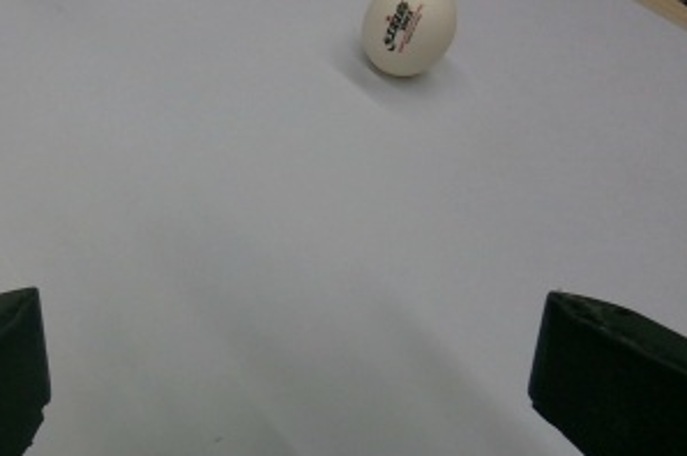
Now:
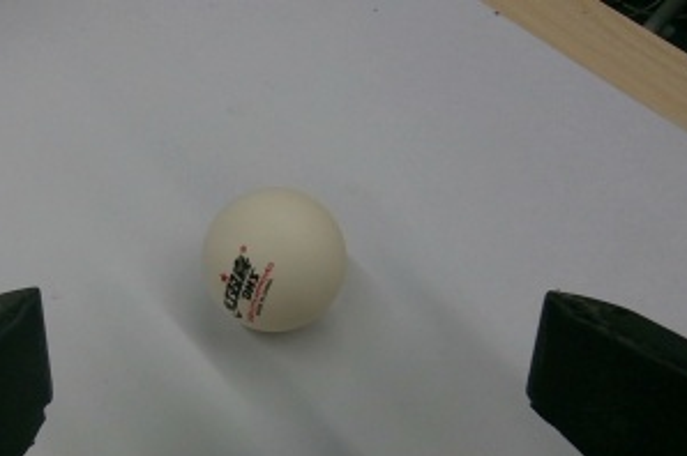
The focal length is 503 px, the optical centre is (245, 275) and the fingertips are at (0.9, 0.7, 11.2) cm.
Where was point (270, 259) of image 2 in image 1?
[420, 3]
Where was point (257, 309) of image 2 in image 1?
[407, 39]
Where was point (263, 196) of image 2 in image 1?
out of view
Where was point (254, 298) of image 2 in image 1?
[408, 29]
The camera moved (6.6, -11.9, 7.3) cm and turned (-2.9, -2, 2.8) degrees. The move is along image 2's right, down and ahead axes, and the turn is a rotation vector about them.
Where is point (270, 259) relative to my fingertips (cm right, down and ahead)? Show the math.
Same point in image 1: (420, 3)
Lens distortion: small
Corrected for the turn = (420, 3) rotated by (2.9, 2, -2.8) degrees = (431, -44)
Shift in y = -44 - 259 = -303 px
Pixels from centre = -44 - 275 = -319 px
Depth = (focal length × move down - pixels from centre × move ahead) / shift = (503 × (-11.9) - (-319) × 7.3) / (-303) = (-5985.7 - (-2328.7)) / (-303) = -3657 / (-303) = 12.1 cm
Right of the camera = (x - centre x) × depth / focal length = (270 - 245) × 12.1 / 503 = 0.6 cm
Down from the camera = (y - centre y) × depth / focal length = (259 - 275) × 12.1 / 503 = -0.4 cm
Offset = (right, down, depth) - fingertips = (0.6, -0.4, 12.1) - (0.9, 0.7, 11.2) = (-0.3, -1.1, 0.9) cm
Would closing now pinch that exact spot? maybe
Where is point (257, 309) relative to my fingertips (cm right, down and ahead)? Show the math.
Same point in image 1: (407, 39)
Lens distortion: small
Corrected for the turn = (407, 39) rotated by (2.9, 2, -2.8) degrees = (418, -4)
Shift in y = -4 - 309 = -313 px
Pixels from centre = -4 - 275 = -279 px
Depth = (focal length × move down - pixels from centre × move ahead) / shift = (503 × (-11.9) - (-279) × 7.3) / (-313) = (-5985.7 - (-2036.7)) / (-313) = -3949 / (-313) = 12.6 cm
Right of the camera = (x - centre x) × depth / focal length = (257 - 245) × 12.6 / 503 = 0.3 cm
Down from the camera = (y - centre y) × depth / focal length = (309 - 275) × 12.6 / 503 = 0.9 cm
Offset = (right, down, depth) - fingertips = (0.3, 0.9, 12.6) - (0.9, 0.7, 11.2) = (-0.6, 0.2, 1.4) cm
Would closing now pinch that exact spot? maybe
